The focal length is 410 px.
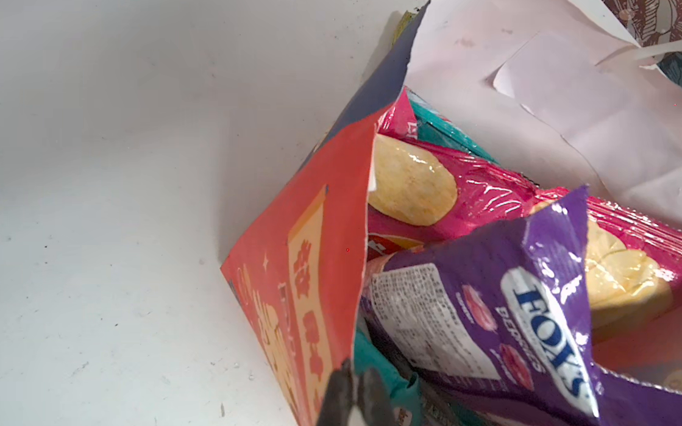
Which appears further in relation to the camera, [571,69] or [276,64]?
[276,64]

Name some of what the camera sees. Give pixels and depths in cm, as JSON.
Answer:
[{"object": "teal packet", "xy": [437, 129], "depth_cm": 21.8}, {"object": "pink chip bag", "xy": [498, 188], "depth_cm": 19.0}]

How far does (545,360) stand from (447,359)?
3.7 cm

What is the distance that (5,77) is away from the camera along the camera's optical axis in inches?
14.13

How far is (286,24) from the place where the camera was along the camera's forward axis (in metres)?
0.435

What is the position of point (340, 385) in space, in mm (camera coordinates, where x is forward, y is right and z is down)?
(91, 0, 33)

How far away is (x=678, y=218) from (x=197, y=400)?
1.110ft

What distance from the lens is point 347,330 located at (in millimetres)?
106

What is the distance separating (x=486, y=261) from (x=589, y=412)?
0.164ft

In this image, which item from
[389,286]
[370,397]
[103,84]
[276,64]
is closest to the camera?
[370,397]

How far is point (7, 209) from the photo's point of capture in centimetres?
33.7

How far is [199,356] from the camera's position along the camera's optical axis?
1.128 ft

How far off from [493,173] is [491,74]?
63 mm

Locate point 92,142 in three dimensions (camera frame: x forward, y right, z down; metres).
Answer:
(0.363, -0.218, -0.059)

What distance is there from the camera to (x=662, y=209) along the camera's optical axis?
220 millimetres

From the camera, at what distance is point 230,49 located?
0.413 m

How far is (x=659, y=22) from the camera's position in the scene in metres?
0.575

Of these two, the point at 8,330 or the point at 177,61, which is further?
the point at 177,61
